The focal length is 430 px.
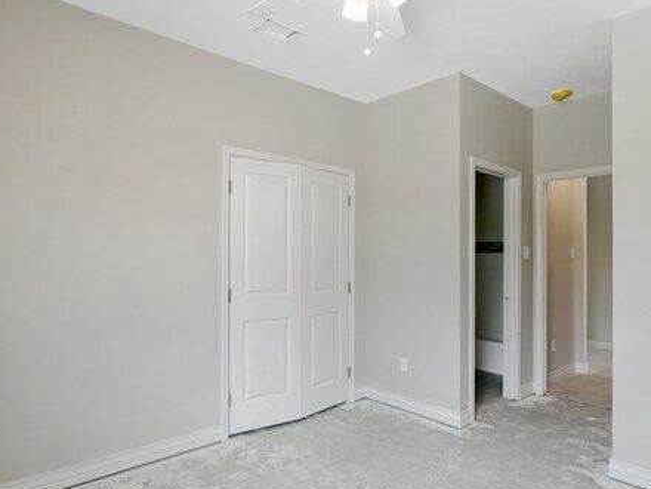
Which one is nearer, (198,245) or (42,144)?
(42,144)

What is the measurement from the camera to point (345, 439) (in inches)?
123

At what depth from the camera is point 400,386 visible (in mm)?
3790

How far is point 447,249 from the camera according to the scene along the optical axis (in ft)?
11.5

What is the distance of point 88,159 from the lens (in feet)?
8.15

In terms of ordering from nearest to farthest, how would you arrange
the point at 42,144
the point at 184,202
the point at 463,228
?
the point at 42,144 → the point at 184,202 → the point at 463,228

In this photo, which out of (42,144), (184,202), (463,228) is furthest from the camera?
(463,228)

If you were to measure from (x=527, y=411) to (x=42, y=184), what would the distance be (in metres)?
4.00

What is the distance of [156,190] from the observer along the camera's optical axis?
276 cm

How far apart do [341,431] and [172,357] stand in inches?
54.7

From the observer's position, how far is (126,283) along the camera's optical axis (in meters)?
2.62

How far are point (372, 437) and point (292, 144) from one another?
2.35 meters

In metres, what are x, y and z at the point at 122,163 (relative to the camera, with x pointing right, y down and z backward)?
(-1.27, -0.50, -2.61)

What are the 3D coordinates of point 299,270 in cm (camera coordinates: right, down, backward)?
(-22, 21, -350)

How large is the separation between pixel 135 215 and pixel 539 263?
3.62 meters

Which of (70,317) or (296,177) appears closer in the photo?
(70,317)

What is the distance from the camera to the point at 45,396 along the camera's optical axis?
7.57 ft

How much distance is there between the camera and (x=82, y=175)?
246 cm

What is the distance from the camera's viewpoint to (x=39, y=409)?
2.28 meters

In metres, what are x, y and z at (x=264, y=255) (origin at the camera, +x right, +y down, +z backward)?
(-0.48, 0.09, -3.29)

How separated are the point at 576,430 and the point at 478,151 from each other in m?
2.29

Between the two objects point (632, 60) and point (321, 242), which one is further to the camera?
point (321, 242)

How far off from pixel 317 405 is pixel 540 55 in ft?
10.4
